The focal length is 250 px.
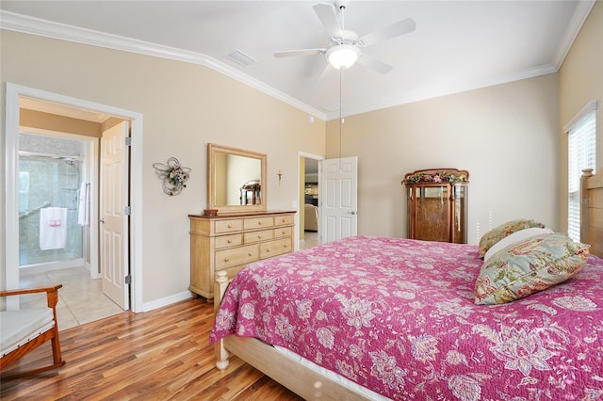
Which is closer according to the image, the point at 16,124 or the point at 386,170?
the point at 16,124

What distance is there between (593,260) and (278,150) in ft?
12.3

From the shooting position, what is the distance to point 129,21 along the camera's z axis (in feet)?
7.60

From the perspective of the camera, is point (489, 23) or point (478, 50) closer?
point (489, 23)

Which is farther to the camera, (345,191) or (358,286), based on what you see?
(345,191)

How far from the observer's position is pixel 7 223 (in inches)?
79.4

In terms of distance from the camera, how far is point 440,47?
111 inches

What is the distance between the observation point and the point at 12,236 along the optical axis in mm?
2043

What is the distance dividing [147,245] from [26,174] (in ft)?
11.6

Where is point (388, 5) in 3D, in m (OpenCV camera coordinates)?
(0.74, -1.67, 2.17)

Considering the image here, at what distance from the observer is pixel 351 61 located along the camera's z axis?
2.26 m

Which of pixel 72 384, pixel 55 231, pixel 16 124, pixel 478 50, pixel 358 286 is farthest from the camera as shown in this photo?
pixel 55 231

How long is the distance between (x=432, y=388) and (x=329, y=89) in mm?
3975

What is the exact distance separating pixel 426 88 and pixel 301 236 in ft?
14.7

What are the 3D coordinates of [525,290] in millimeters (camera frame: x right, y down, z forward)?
(932, 375, 1061)

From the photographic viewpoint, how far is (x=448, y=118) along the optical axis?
13.0 ft

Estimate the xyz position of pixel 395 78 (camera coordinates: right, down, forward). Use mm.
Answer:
(1329, -1730, 3609)

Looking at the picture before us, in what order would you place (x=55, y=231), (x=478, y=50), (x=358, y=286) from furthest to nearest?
(x=55, y=231)
(x=478, y=50)
(x=358, y=286)

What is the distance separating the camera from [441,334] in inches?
39.0

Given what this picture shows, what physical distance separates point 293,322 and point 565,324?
43.8 inches

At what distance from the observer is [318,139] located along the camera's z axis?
206 inches

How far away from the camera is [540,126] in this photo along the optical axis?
3.33m

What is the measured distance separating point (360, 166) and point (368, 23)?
8.85 feet
